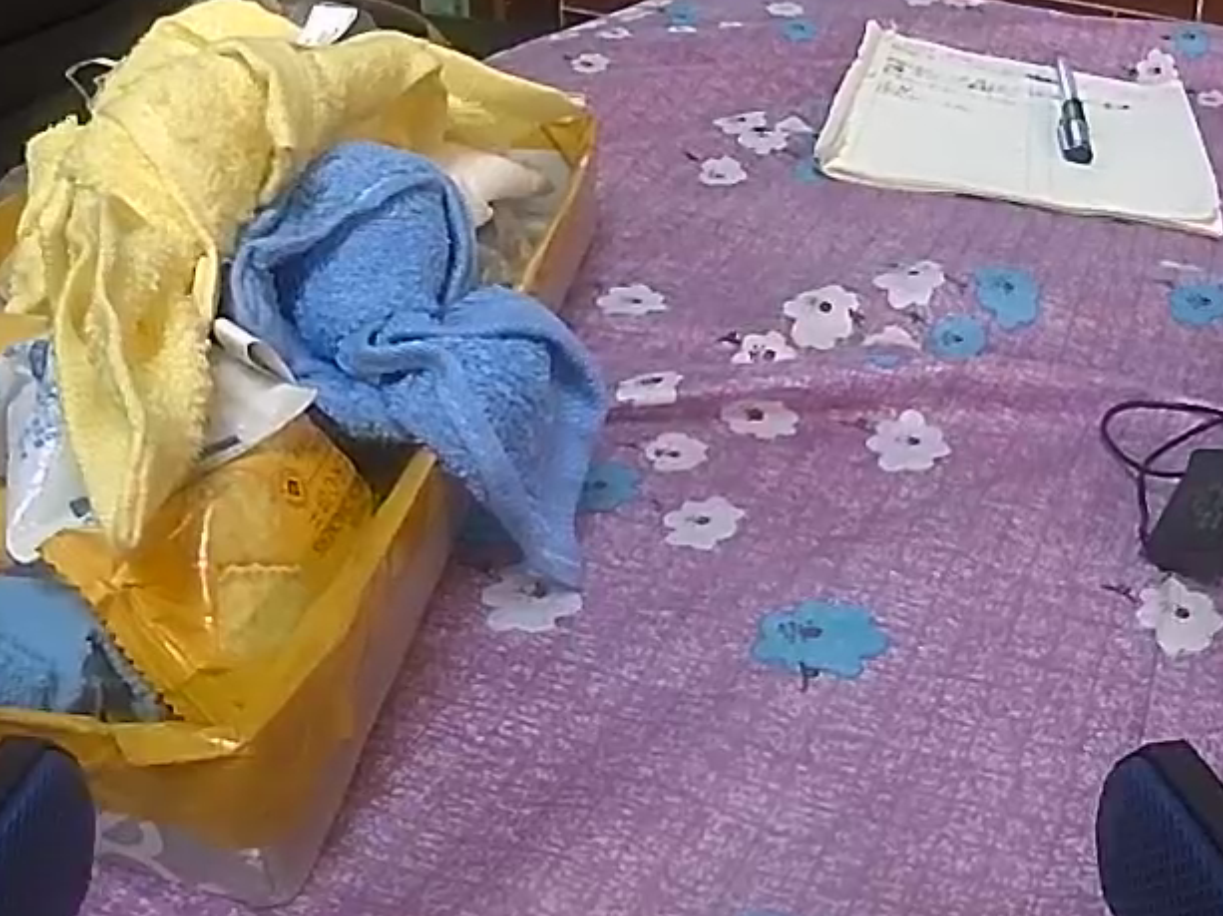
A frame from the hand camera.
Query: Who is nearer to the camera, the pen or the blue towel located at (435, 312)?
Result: the blue towel
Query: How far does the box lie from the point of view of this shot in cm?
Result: 19.8 cm
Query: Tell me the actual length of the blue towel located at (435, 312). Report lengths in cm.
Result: 9.9 cm
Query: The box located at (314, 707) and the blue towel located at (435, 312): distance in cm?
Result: 10.1 cm
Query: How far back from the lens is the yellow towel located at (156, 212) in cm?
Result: 24.2 cm
